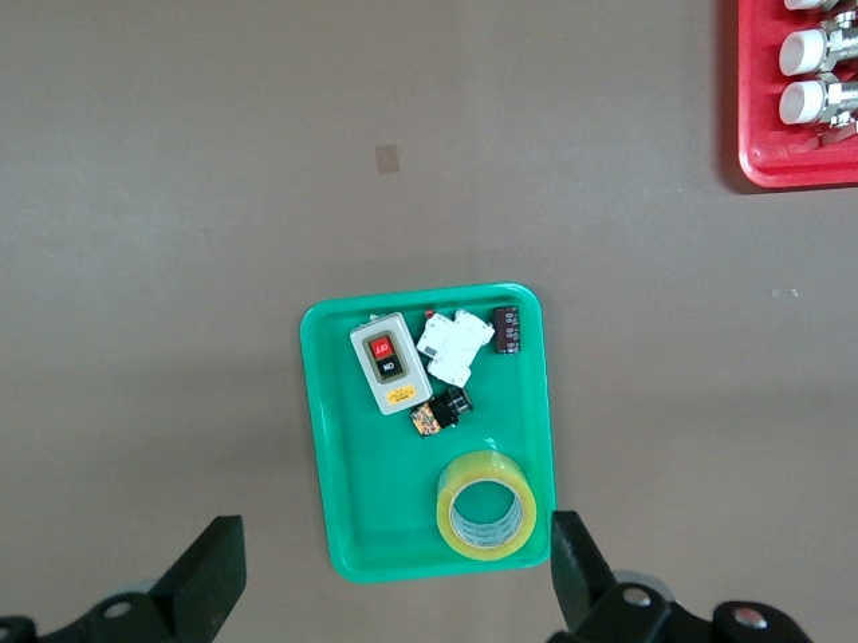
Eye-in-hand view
Measured from the camera, what are the coordinates of the tape along x right, y down, z forward? Please use centimetres.
(5.3, 24.2, 58.5)
